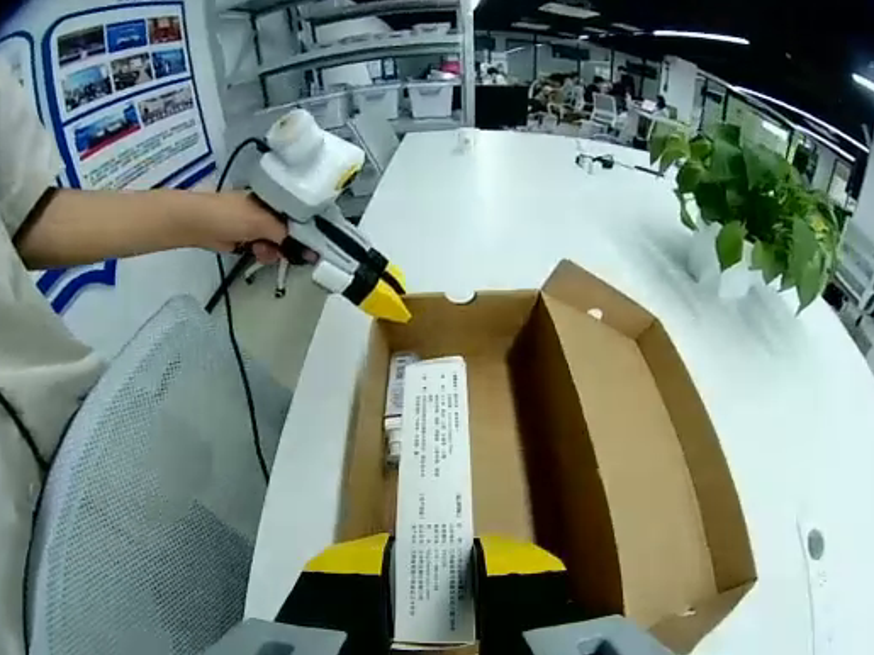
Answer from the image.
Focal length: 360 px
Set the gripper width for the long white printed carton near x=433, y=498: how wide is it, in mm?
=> 26 mm
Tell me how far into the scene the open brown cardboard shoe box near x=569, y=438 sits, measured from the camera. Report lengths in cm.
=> 25.0 cm
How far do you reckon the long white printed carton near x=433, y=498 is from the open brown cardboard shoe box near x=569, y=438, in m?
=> 0.163 m
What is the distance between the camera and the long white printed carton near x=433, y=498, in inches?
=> 4.8 in
